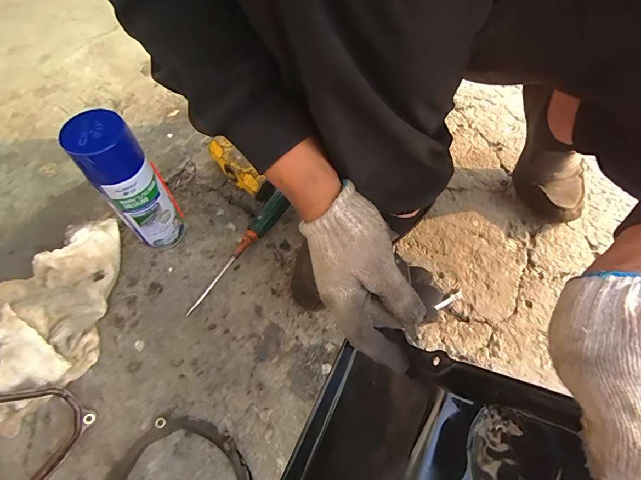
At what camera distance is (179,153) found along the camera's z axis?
1.945 feet

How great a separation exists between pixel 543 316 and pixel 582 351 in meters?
0.356

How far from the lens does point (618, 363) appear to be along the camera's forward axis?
0.160m

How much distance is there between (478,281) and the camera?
50.5 centimetres

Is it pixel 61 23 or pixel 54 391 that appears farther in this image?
pixel 61 23

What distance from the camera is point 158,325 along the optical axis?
454 mm

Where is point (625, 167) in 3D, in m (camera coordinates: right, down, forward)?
(0.351, -0.083, 0.412)

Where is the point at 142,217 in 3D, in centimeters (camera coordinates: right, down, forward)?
(-21.7, -2.8, 43.1)

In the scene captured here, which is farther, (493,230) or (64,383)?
(493,230)

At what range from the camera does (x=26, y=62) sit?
70.1 centimetres

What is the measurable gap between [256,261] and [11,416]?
31.3 centimetres

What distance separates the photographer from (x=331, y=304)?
0.312m

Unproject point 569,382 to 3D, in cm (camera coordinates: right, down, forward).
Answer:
(12.2, 7.0, 17.5)

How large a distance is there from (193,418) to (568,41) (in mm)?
548

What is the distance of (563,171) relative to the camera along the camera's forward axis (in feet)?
1.763

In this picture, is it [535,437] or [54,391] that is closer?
[535,437]

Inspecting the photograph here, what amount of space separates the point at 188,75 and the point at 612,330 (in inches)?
12.50

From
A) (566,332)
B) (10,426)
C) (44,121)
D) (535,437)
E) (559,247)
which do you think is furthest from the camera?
(44,121)

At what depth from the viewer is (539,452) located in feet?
0.777

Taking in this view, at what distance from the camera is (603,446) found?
0.489ft

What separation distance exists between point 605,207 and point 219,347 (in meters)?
0.629

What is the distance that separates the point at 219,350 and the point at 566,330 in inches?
14.67

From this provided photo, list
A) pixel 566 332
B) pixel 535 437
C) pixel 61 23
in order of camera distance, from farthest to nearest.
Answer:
pixel 61 23
pixel 535 437
pixel 566 332
